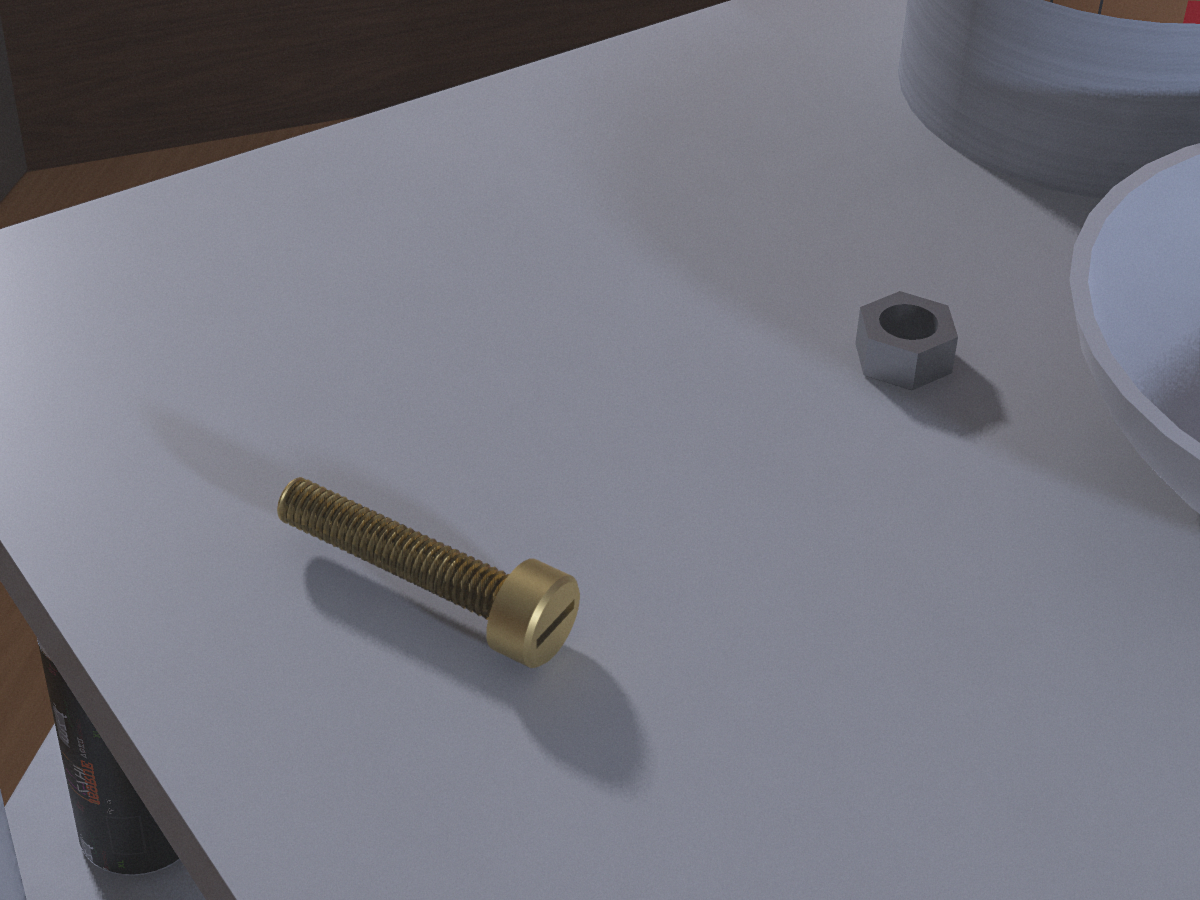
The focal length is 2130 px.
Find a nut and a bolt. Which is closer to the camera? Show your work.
Nut: at (906, 340), depth ≈ 37.4 cm
Bolt: at (508, 603), depth ≈ 31.5 cm
Comparison: 31.5 < 37.4
Closer: bolt
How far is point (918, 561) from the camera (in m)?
0.344
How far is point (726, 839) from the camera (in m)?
0.300
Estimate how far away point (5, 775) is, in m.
2.101
